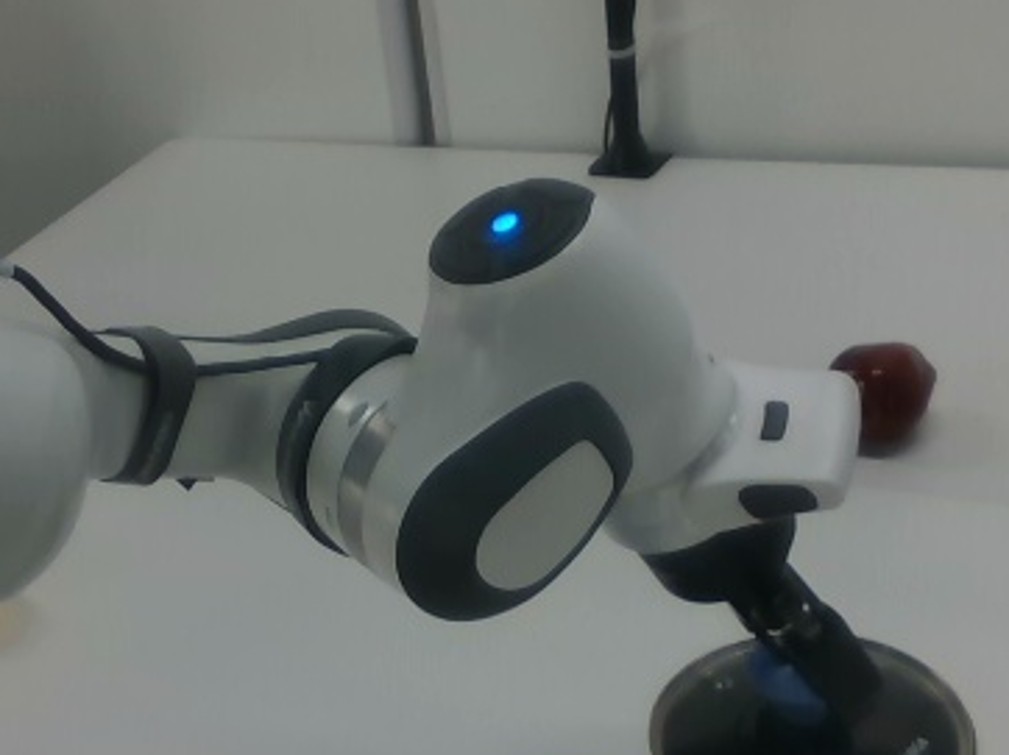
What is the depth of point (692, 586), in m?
0.80
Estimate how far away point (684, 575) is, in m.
0.79
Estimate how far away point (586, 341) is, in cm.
67.2
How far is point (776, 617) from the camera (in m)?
0.81
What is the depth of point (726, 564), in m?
0.78
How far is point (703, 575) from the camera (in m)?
0.79
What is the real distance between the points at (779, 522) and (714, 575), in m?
0.04
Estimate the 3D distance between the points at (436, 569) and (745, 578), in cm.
19.0
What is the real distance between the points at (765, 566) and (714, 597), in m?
0.03
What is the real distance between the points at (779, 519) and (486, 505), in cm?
19.2
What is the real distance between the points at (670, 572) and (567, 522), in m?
0.13
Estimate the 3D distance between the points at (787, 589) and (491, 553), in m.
0.20
